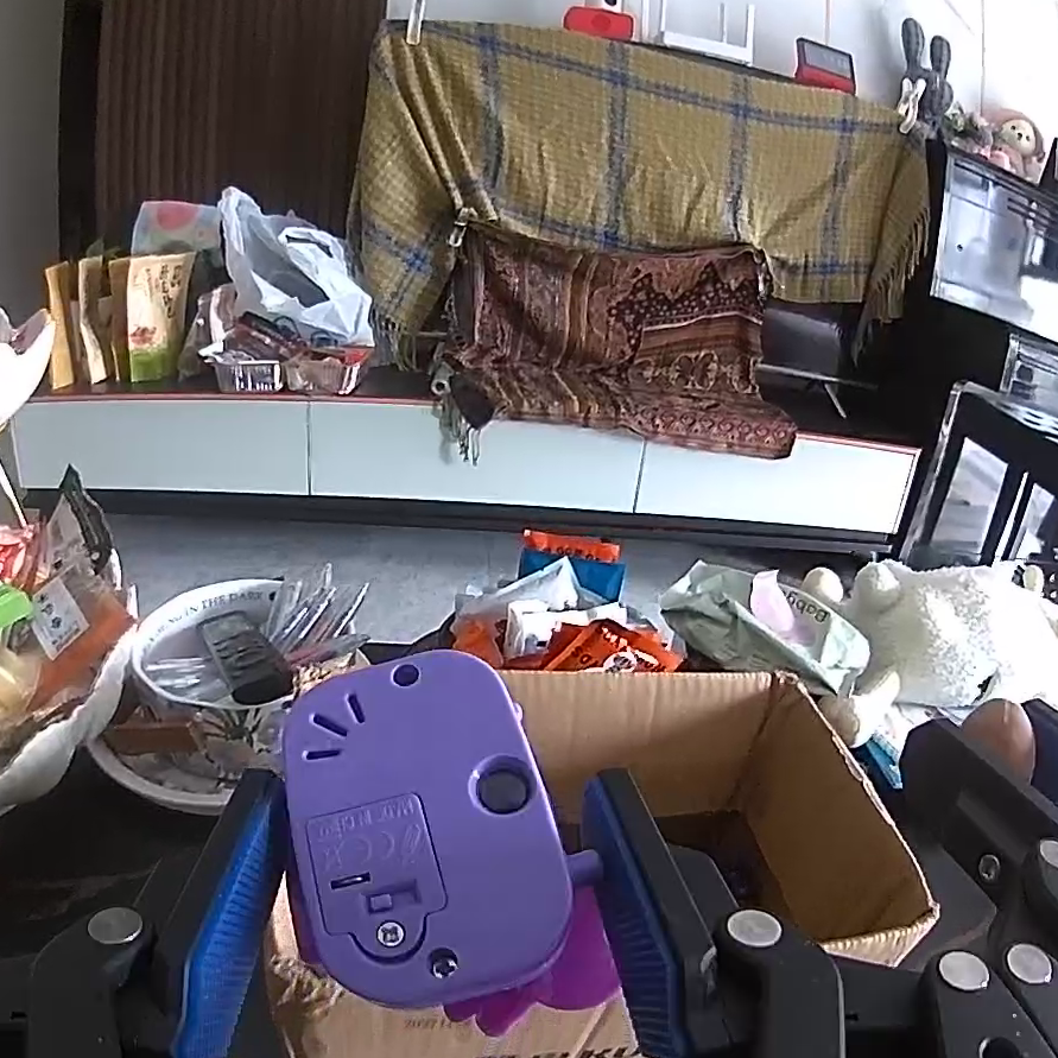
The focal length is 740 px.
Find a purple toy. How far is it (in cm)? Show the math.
Location: (429, 857)
Opposite edges: (293, 864), (548, 802)
Apparent span = sqrt((548 - 293)^2 + (864 - 802)^2) = 262 px
True span ≈ 3.8 cm
Distance from the camera = focal length * true span / apparent span = 740 * 3.8 / 262 = 10.7 cm
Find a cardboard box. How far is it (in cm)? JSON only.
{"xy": [739, 766], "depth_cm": 33.7}
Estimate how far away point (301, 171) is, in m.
1.441
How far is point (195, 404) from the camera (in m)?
1.335
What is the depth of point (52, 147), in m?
2.868
